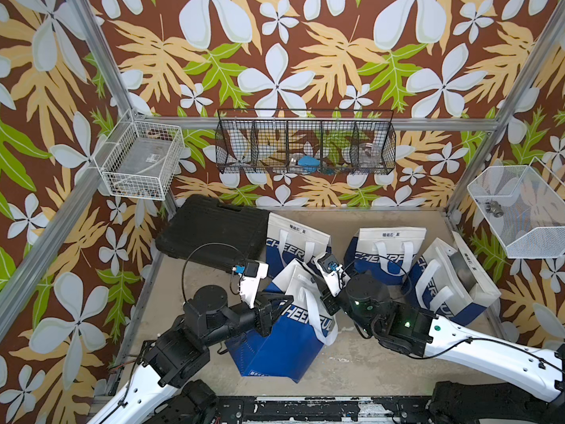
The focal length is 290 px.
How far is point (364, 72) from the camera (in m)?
0.842
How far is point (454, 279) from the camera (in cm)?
72.4
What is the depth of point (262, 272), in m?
0.577
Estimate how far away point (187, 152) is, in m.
1.060
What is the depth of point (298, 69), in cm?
83.6
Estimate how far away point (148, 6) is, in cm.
72.2
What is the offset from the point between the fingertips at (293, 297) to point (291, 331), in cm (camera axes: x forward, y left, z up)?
1.8, 0.4, -8.2
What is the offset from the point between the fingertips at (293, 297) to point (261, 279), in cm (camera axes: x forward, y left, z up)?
-6.0, 6.2, 4.8
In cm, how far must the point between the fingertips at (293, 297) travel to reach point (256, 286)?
10.4
